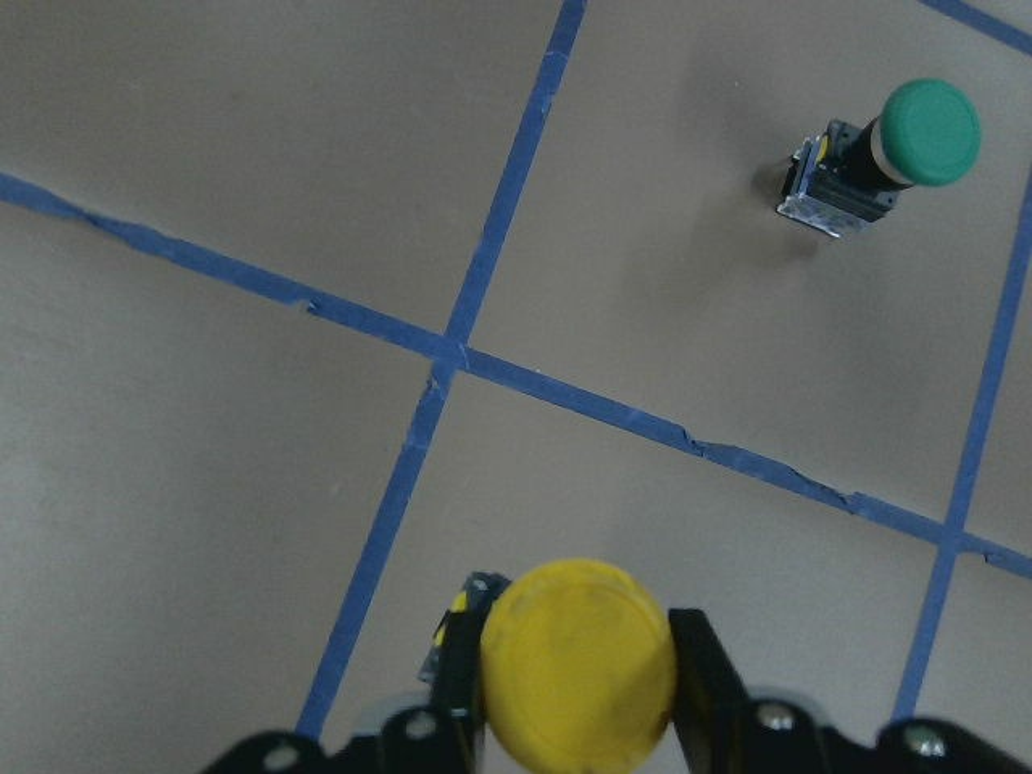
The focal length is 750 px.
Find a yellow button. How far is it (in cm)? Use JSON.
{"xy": [578, 665], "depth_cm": 13.5}
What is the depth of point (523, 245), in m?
0.31
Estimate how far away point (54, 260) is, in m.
0.28
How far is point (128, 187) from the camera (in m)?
0.29
